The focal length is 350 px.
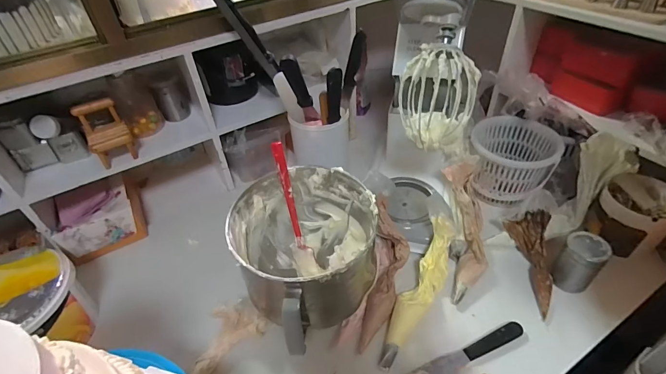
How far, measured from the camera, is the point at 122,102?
28.68 inches

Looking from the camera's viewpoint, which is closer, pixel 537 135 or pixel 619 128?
pixel 619 128

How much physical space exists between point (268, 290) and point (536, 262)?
49.1cm

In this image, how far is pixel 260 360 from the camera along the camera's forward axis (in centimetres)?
57.9

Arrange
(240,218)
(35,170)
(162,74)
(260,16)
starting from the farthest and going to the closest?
(260,16) > (162,74) > (35,170) > (240,218)

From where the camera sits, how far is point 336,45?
0.875 metres

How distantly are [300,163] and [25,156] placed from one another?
524 mm

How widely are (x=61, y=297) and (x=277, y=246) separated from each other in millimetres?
354

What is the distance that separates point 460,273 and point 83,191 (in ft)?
2.622

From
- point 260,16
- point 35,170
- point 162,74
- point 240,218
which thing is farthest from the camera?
point 260,16

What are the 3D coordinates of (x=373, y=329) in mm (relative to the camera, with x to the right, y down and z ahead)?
(68, 244, 609)

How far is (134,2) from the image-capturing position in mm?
638

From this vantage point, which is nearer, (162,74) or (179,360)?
(179,360)

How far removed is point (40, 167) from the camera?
0.670m

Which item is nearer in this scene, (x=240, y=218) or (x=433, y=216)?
(x=240, y=218)

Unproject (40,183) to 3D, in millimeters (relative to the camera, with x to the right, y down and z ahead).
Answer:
(-571, -7, 674)

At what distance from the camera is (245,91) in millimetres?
841

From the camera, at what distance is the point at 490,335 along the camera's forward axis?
601 millimetres

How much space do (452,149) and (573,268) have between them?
11.30 inches

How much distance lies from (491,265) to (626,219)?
0.248 m

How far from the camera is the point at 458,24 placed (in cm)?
58.6

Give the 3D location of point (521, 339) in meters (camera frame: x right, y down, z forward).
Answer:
(0.314, 0.254, 0.601)

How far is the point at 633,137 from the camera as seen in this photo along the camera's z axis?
681 mm
